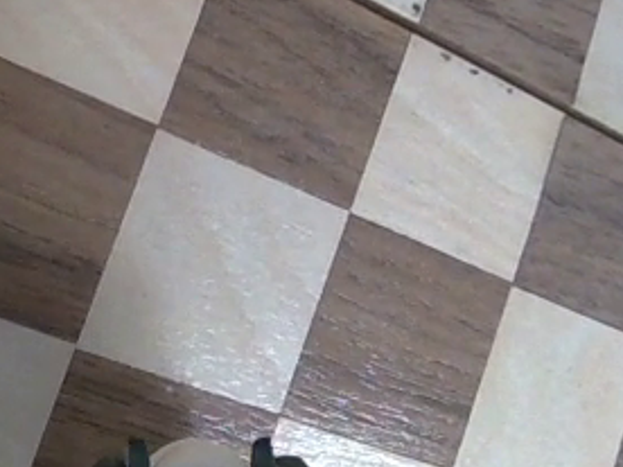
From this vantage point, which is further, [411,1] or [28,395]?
[411,1]

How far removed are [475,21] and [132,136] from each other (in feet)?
0.18

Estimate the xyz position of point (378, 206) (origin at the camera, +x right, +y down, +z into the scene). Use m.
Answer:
(0.009, -0.004, 0.129)

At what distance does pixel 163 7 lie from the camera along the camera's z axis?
0.369 feet

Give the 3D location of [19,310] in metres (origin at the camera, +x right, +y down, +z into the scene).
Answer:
(-0.036, 0.009, 0.106)

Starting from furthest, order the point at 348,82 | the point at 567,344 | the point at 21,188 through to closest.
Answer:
the point at 567,344 → the point at 348,82 → the point at 21,188

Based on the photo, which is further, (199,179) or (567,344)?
(567,344)

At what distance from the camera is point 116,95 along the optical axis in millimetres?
110

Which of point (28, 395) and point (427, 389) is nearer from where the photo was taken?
point (28, 395)

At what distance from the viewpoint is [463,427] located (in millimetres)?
138

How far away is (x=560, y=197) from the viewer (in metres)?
0.14

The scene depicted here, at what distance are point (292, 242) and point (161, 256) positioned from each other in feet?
0.06

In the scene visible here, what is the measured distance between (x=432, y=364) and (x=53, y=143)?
6.4 cm

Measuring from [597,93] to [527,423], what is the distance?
53 mm

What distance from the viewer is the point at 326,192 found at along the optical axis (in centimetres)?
12.5

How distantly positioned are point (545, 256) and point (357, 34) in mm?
46

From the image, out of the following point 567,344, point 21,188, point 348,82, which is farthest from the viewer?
point 567,344

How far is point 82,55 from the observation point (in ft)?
0.35

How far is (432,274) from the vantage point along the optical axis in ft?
0.44

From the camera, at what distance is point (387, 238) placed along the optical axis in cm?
13.0

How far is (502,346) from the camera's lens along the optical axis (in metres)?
0.14

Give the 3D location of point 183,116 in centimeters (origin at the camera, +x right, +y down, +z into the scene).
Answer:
(-1.7, -1.5, 11.4)
